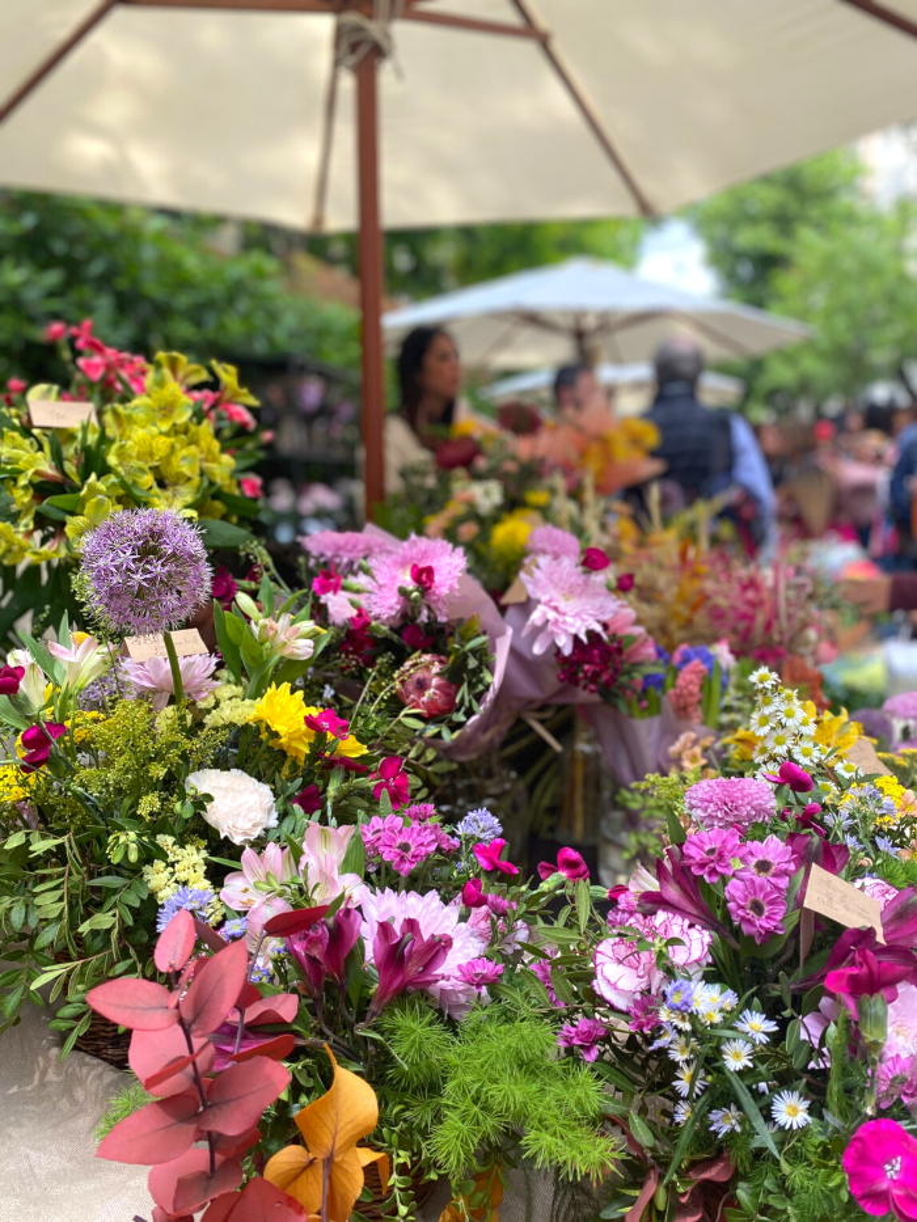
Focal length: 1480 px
The camera is separated from the wooden umbrella pole located at x=370, y=273 by 3.1 m.
